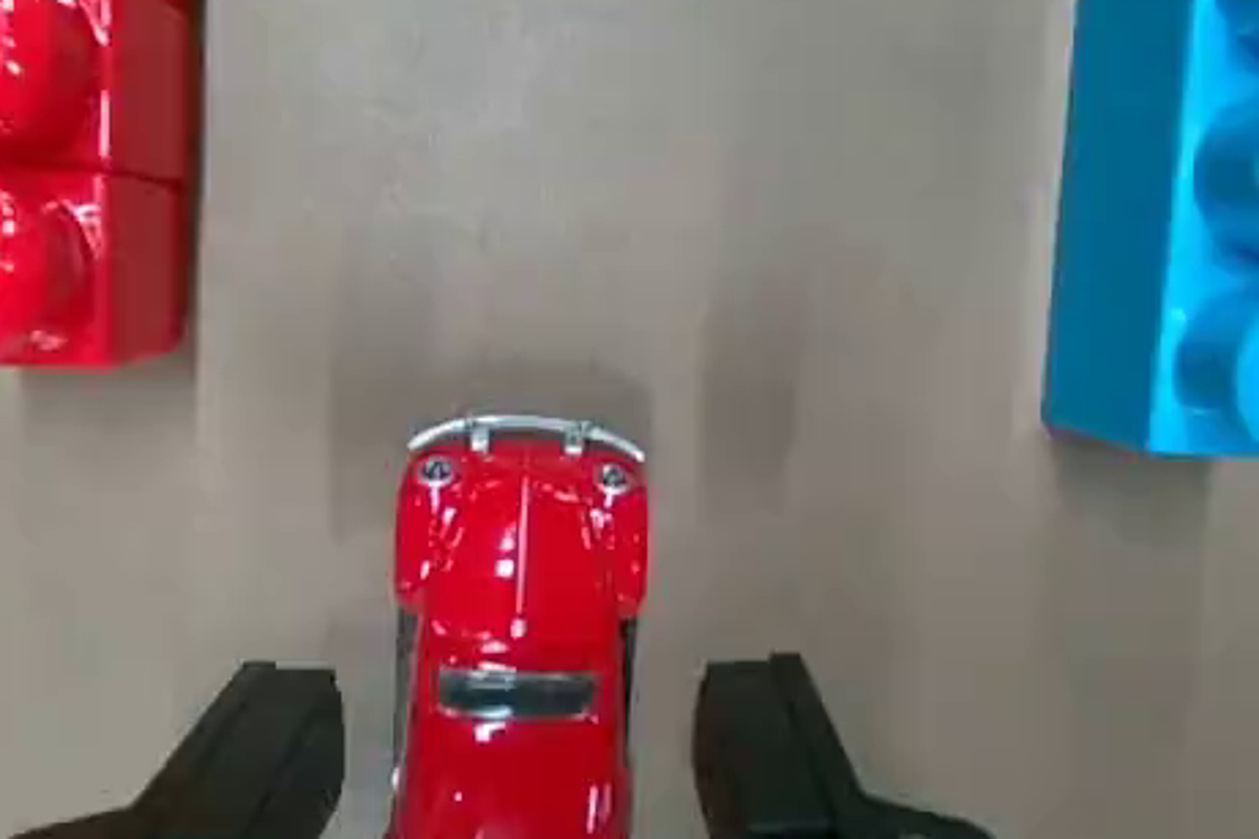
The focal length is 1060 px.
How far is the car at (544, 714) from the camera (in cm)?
17.8
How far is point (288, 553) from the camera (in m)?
0.20
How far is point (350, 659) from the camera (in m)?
0.20
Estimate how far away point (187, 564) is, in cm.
20.2
